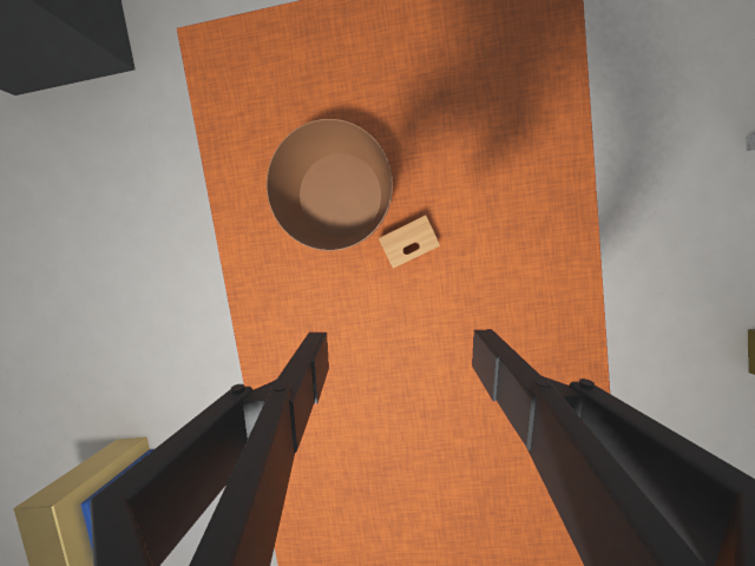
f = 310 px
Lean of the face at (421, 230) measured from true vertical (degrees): 90
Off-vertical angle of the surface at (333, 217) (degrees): 90
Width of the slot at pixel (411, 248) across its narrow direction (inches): 0.4
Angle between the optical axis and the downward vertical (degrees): 8
